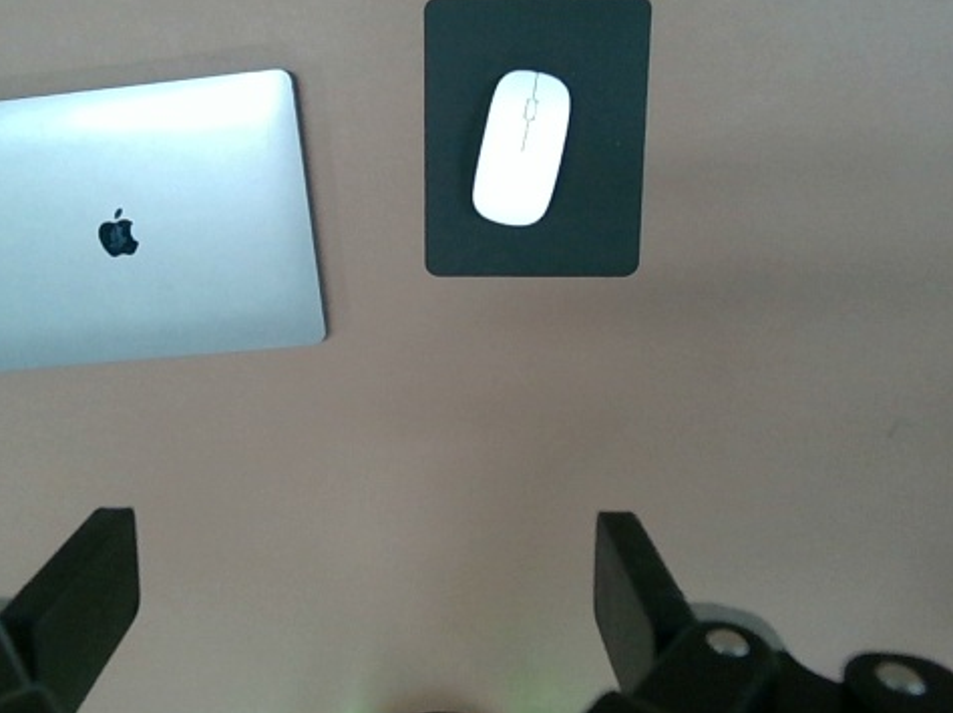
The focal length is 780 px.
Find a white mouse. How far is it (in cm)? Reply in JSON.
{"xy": [525, 127], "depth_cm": 55.7}
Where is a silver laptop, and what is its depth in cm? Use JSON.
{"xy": [111, 223], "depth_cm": 59.9}
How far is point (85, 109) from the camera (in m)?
0.582
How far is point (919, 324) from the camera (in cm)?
60.4
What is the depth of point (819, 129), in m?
0.575
